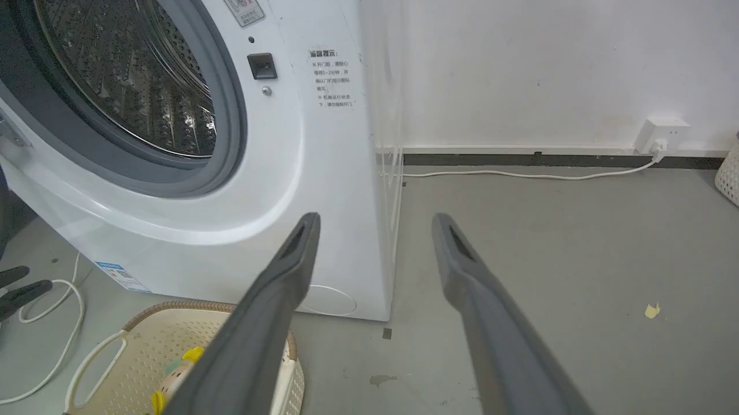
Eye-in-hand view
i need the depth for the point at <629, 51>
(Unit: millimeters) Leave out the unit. 602
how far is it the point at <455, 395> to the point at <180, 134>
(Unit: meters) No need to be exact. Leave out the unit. 0.64
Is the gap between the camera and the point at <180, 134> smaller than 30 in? Yep
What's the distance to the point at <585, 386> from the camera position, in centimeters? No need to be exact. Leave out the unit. 44
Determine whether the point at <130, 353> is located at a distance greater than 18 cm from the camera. Yep
